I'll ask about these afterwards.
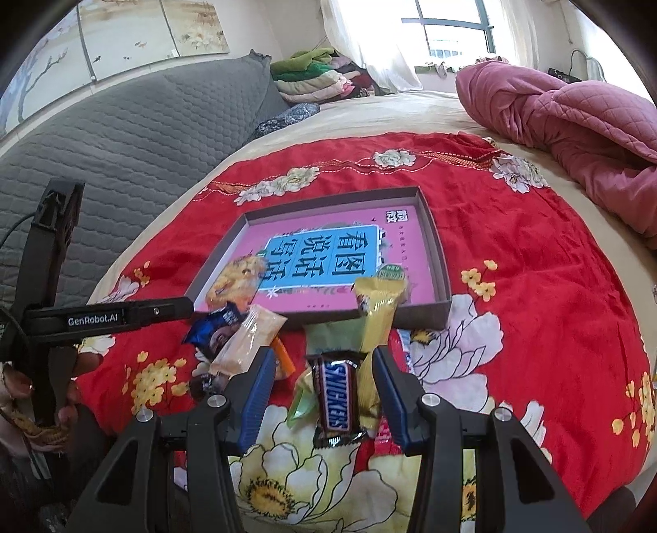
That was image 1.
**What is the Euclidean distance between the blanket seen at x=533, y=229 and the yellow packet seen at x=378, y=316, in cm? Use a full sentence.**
The distance of the blanket seen at x=533, y=229 from the yellow packet seen at x=378, y=316 is about 28.1 centimetres.

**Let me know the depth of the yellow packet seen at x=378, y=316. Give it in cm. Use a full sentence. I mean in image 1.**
Along the camera's viewing axis, the yellow packet seen at x=378, y=316 is 18.0 centimetres out.

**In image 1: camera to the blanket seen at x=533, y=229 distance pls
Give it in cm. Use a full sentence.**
The distance from the camera to the blanket seen at x=533, y=229 is 25.5 centimetres.

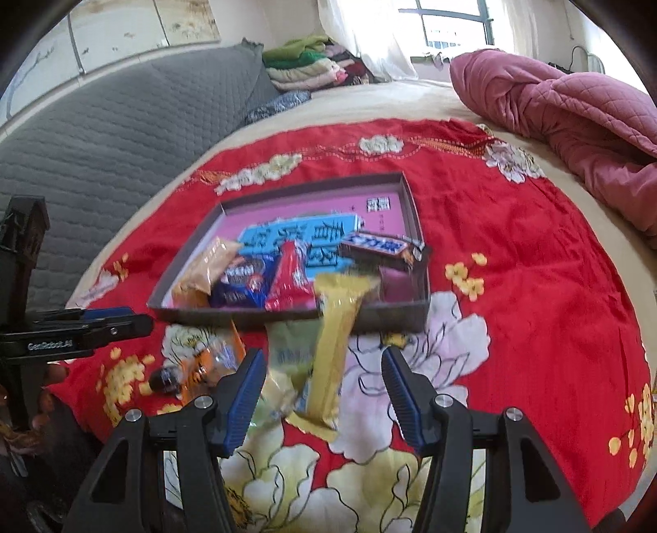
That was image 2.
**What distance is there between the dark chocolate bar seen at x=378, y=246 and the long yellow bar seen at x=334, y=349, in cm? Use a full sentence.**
Going straight from the dark chocolate bar seen at x=378, y=246 to the long yellow bar seen at x=334, y=349 covers 9.0 centimetres.

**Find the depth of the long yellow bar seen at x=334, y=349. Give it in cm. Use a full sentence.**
In this image, the depth of the long yellow bar seen at x=334, y=349 is roughly 15.4 centimetres.

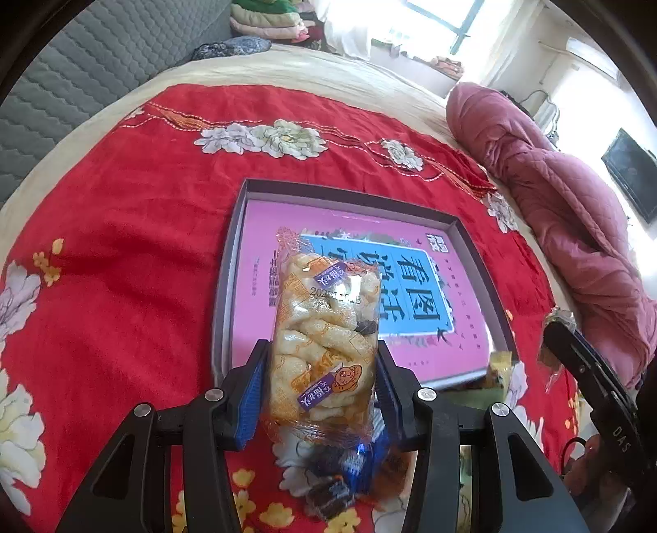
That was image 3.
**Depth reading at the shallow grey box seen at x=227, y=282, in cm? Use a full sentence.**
In this image, the depth of the shallow grey box seen at x=227, y=282 is roughly 19.5 centimetres.

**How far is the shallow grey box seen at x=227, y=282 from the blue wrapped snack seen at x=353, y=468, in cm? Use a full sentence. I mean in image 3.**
The straight-line distance between the shallow grey box seen at x=227, y=282 and the blue wrapped snack seen at x=353, y=468 is 16.2 centimetres.

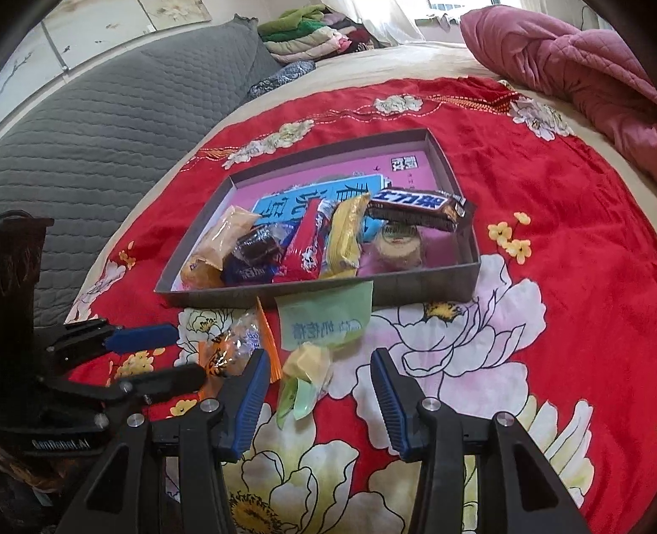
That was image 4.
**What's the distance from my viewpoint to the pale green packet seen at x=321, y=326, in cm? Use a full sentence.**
Along the camera's viewing axis, the pale green packet seen at x=321, y=326 is 16.8 centimetres out.

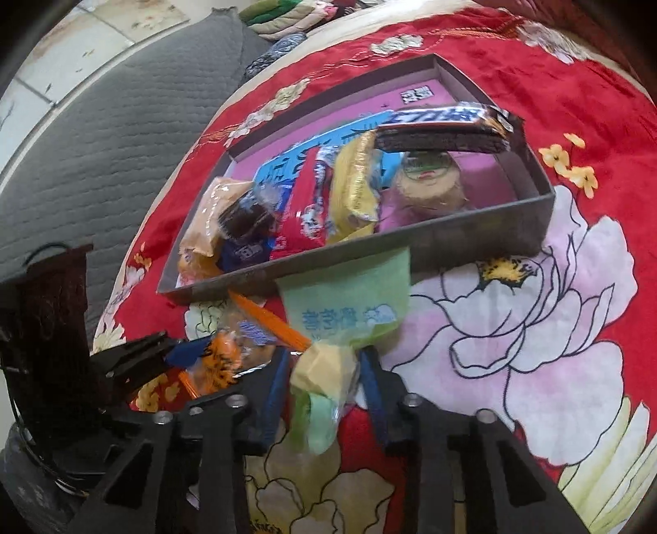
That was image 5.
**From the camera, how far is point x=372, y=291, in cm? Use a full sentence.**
The depth of point x=372, y=291 is 10.8 centimetres.

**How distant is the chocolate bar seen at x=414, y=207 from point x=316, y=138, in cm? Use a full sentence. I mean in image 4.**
The chocolate bar seen at x=414, y=207 lies at a distance from point x=316, y=138 of about 30.6 centimetres.

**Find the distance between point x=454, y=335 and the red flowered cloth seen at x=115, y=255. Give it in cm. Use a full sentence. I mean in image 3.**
Taking depth into account, point x=454, y=335 and the red flowered cloth seen at x=115, y=255 are 35.6 centimetres apart.

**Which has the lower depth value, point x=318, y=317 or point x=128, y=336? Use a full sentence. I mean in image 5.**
The nearer to the camera, of point x=318, y=317 and point x=128, y=336, is point x=318, y=317.

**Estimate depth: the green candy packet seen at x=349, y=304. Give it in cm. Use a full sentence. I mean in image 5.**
By my estimate, the green candy packet seen at x=349, y=304 is 11.6 centimetres from the camera.

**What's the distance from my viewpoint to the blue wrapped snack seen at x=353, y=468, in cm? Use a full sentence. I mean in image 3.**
The distance from the camera to the blue wrapped snack seen at x=353, y=468 is 11.1 centimetres.

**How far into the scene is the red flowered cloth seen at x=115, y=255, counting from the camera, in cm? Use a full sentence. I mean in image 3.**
The z-distance from the camera to the red flowered cloth seen at x=115, y=255 is 18.1 centimetres.

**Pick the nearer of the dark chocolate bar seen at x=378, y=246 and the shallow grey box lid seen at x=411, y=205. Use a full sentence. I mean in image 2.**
Between the dark chocolate bar seen at x=378, y=246 and the shallow grey box lid seen at x=411, y=205, the one that comes first in depth is the dark chocolate bar.

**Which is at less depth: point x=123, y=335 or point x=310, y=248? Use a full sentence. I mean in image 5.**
For point x=123, y=335 versus point x=310, y=248, closer to the camera is point x=310, y=248.

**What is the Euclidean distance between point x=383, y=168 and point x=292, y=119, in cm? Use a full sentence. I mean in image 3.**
Taking depth into account, point x=383, y=168 and point x=292, y=119 are 19.6 centimetres apart.

